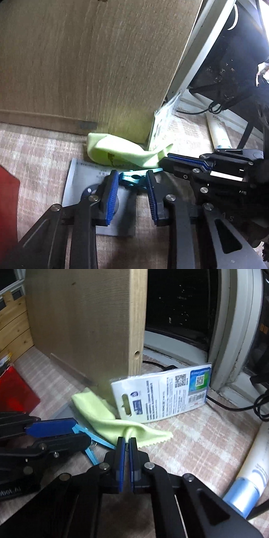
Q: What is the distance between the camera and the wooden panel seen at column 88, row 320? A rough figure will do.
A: 4 inches
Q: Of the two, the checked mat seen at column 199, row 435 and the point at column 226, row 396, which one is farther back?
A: the point at column 226, row 396
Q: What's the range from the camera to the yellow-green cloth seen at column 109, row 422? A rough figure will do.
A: 5 inches
